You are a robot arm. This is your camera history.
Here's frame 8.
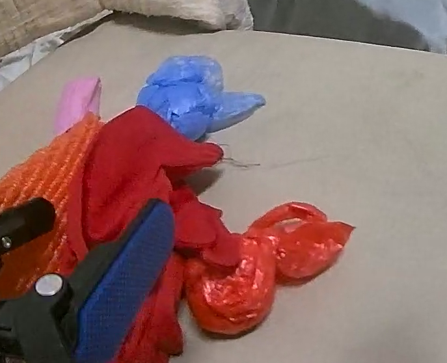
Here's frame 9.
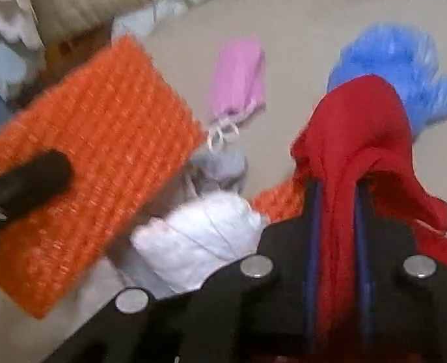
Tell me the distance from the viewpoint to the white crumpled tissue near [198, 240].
167 millimetres

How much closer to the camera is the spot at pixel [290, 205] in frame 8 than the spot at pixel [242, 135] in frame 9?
55 millimetres

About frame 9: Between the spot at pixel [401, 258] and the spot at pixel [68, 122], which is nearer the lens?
the spot at pixel [401, 258]

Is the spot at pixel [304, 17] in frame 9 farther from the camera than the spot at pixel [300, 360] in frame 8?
yes

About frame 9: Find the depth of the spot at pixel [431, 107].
212 millimetres

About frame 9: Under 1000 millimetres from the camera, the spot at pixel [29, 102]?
yes

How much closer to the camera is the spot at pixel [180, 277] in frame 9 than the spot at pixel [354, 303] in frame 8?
30 millimetres

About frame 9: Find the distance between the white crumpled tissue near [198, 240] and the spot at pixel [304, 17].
267 millimetres

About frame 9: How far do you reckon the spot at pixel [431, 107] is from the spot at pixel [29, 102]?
458 millimetres

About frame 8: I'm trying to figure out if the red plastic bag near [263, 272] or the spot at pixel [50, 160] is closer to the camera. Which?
the red plastic bag near [263, 272]

